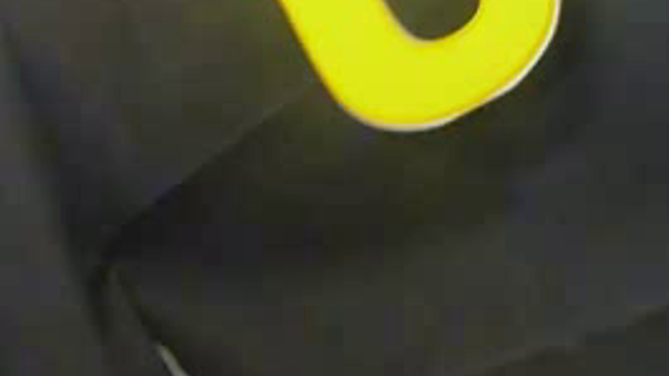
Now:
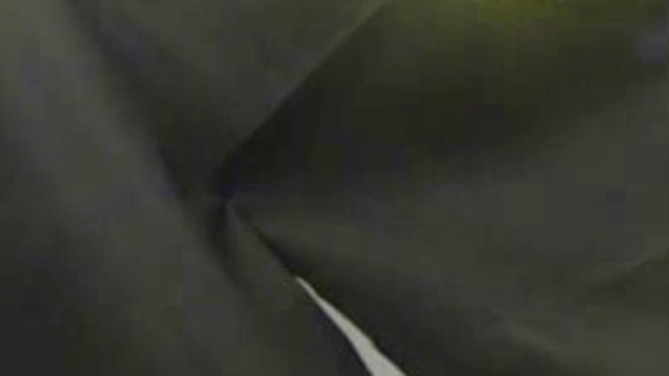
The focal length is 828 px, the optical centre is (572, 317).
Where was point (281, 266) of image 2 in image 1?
[147, 332]
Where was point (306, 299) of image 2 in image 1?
[164, 366]
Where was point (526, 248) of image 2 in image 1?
[356, 348]
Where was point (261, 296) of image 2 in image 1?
[123, 356]
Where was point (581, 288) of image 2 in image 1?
out of view
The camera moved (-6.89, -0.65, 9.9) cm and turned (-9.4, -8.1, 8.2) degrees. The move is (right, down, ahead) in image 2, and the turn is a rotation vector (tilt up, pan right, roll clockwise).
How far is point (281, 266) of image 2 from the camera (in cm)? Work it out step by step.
Same point in image 1: (147, 332)
Lens distortion: too large to triangulate
Depth by eye ≈ 103.8 cm
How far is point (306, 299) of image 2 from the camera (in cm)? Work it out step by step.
Same point in image 1: (164, 366)
Lens distortion: too large to triangulate
Depth by eye ≈ 105.5 cm
